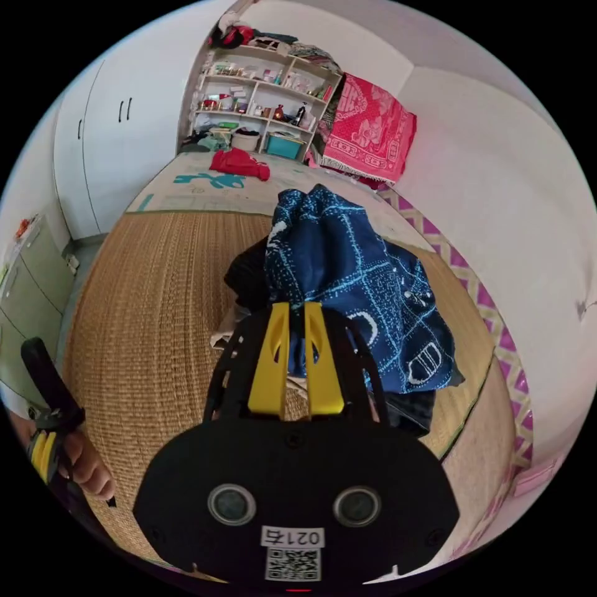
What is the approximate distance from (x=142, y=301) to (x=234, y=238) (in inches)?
10.17

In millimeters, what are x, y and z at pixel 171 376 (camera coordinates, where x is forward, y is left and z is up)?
(205, 189, -101)

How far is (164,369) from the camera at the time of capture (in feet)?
0.676

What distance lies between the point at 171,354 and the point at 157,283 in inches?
5.92

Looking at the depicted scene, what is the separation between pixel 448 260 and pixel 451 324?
3.072 ft

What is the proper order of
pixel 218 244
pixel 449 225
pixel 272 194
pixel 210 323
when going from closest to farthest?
pixel 210 323 < pixel 218 244 < pixel 272 194 < pixel 449 225

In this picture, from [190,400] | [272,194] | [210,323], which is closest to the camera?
[190,400]

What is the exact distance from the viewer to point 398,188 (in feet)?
4.721

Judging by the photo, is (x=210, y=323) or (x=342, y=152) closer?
(x=210, y=323)

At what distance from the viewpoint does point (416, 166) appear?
1192 millimetres

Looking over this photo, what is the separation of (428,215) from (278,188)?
1.417 m

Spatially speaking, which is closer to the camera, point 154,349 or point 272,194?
point 154,349

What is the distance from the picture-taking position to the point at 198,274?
316mm

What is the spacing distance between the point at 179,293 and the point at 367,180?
6.500 feet

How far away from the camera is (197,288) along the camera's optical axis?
0.979ft

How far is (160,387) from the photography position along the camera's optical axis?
0.190 meters

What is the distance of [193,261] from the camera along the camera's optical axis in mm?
328

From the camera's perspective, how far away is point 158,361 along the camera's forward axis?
0.208 meters

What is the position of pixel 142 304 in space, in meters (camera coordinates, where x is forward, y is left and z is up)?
(0.241, 0.284, 0.005)

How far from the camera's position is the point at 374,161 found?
50.85 inches

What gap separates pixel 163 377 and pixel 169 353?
38 mm

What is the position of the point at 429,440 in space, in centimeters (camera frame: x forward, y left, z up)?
(27.0, -30.0, -31.0)

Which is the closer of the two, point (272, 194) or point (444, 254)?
point (272, 194)
